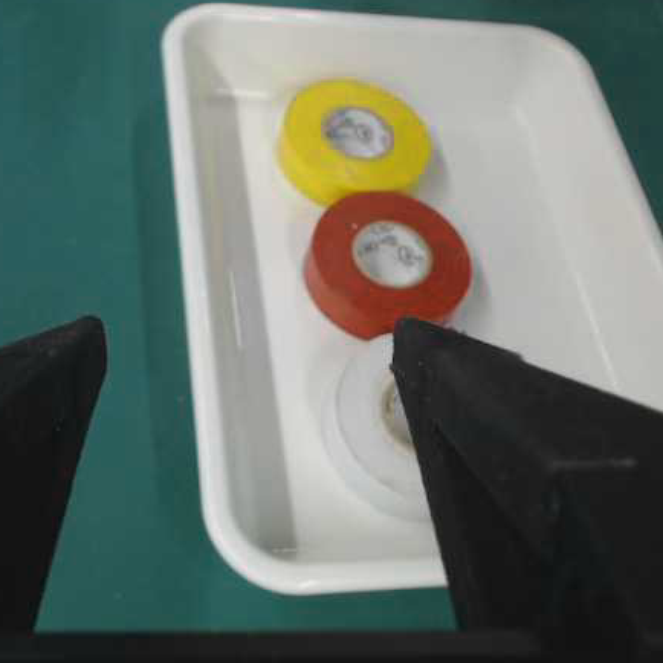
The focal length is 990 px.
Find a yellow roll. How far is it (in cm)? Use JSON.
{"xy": [352, 139], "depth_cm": 47.8}
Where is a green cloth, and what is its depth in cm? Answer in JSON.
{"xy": [22, 35], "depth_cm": 49.8}
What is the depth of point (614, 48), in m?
0.588
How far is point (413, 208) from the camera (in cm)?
45.6
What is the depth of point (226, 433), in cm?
36.1
